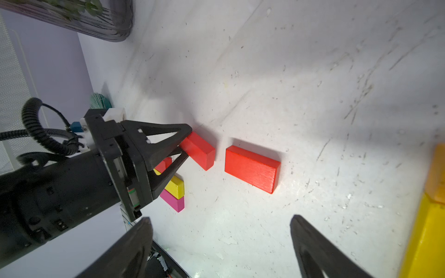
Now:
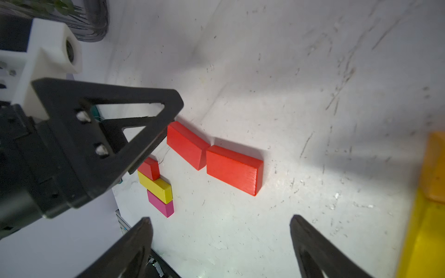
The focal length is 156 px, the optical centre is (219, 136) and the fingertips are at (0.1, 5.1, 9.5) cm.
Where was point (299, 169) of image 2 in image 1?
[315, 170]
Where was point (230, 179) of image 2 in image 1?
[248, 177]
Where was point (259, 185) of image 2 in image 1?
[275, 184]
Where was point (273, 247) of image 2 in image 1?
[284, 243]
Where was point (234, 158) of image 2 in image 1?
[253, 158]
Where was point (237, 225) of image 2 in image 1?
[250, 221]
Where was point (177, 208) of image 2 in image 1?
[188, 203]
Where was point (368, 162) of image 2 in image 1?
[380, 167]
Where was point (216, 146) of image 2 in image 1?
[235, 147]
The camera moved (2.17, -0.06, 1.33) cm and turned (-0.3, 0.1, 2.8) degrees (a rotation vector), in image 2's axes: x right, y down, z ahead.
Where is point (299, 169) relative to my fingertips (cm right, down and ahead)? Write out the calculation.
In image 1: (315, 170)
Lens distortion: small
Without the rotation = (315, 170) rotated by (0.3, -0.1, -2.8) degrees = (316, 164)
Disparity in x = 316 − 299 = 17 px
Pixels from centre = 316 − 219 = 97 px
Depth = (focal length × move right − pixels from centre × move ahead) ÷ disparity = (156 × 2.17 − 97 × 1.33) ÷ 17 = (338.52 − 129.01) ÷ 17 = 209.51 ÷ 17 = 12.3 cm
Right of the camera ≈ 6.2 cm
Down from the camera ≈ 2.4 cm
From the fingertips = (right, down, depth) − fingertips = (6.2, 2.4, 12.3) − (0.1, 5.1, 9.5) = (6.1, -2.7, 2.8) cm
Between the fingers? no
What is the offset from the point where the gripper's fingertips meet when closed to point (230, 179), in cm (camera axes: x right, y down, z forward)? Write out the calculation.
In image 1: (248, 177)
Lens distortion: small
Without the rotation = (248, 177) rotated by (0.3, -0.1, -2.8) degrees = (250, 175)
Disparity in x = 250 − 230 = 20 px
Pixels from centre = 250 − 219 = 31 px
Depth = (focal length × move right − pixels from centre × move ahead) ÷ disparity = (156 × 2.17 − 31 × 1.33) ÷ 20 = (338.52 − 41.23) ÷ 20 = 297.29 ÷ 20 = 14.9 cm
Right of the camera ≈ 1.1 cm
Down from the camera ≈ 3.8 cm
From the fingertips = (right, down, depth) − fingertips = (1.1, 3.8, 14.9) − (0.1, 5.1, 9.5) = (1.0, -1.3, 5.4) cm
Between the fingers? no
